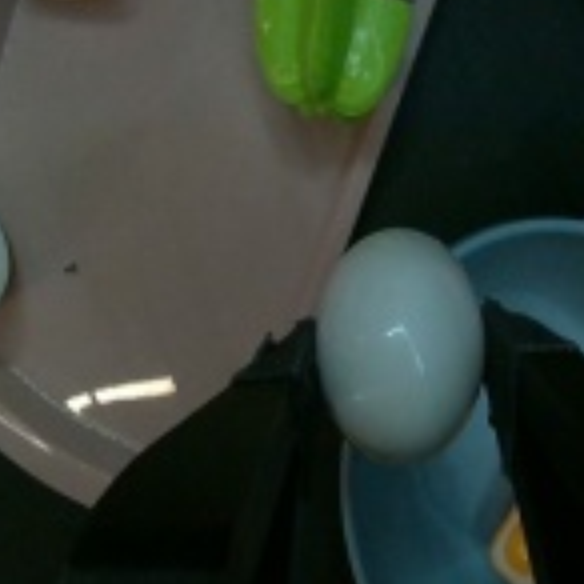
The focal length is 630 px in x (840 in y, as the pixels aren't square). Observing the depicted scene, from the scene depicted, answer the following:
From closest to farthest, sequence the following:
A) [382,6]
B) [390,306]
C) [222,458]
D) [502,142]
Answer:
[222,458] → [390,306] → [382,6] → [502,142]

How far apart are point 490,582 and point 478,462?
3.1 cm

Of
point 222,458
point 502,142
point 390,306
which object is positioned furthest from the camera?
point 502,142

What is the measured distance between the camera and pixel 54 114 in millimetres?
243

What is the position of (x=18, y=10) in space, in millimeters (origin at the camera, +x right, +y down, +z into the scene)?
(-100, -78, 242)

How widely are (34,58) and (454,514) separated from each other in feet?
0.652

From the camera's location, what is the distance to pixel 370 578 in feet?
0.618

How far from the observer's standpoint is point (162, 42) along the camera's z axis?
235mm

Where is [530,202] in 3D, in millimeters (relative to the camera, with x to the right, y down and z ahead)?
(86, -24, 219)

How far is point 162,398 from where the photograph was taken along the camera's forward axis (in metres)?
0.244

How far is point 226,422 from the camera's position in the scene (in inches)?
3.94

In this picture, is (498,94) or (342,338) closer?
(342,338)

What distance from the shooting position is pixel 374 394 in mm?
117

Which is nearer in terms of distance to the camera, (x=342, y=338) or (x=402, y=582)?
(x=342, y=338)

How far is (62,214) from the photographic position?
0.245m

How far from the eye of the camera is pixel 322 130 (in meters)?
0.227

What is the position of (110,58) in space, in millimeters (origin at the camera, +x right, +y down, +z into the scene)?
(-66, -65, 238)

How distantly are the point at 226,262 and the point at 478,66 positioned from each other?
0.349ft

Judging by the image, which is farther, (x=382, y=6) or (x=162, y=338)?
(x=162, y=338)

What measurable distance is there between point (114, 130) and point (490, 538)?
17.7cm

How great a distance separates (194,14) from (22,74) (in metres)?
0.067

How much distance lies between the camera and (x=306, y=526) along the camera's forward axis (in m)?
0.242

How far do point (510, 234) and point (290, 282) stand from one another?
0.283ft
